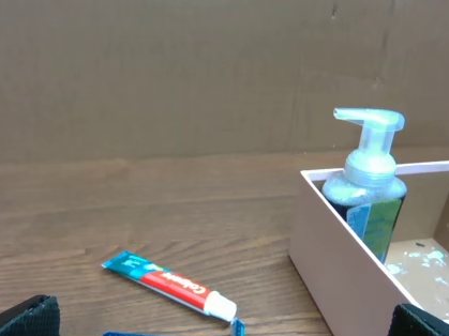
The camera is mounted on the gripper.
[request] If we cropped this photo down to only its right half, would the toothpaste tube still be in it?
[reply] no
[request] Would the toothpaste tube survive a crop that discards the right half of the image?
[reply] yes
